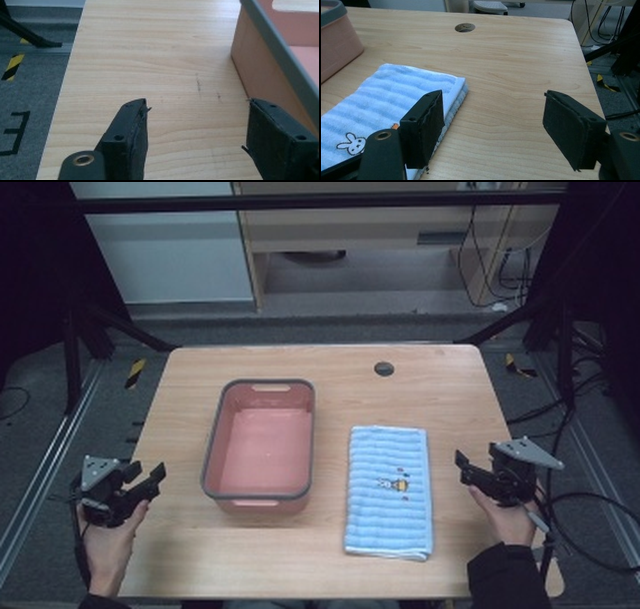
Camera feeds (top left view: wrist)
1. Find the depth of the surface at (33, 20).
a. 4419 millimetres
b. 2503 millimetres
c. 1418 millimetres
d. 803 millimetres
c.
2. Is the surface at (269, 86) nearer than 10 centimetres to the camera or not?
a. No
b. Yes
a.
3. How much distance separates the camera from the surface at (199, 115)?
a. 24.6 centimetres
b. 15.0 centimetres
a.
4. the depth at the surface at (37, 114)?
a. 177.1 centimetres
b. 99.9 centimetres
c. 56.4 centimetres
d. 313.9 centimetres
b.
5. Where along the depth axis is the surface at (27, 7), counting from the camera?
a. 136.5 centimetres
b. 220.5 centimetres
a.
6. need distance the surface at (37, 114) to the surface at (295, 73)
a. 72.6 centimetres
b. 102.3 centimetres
b.
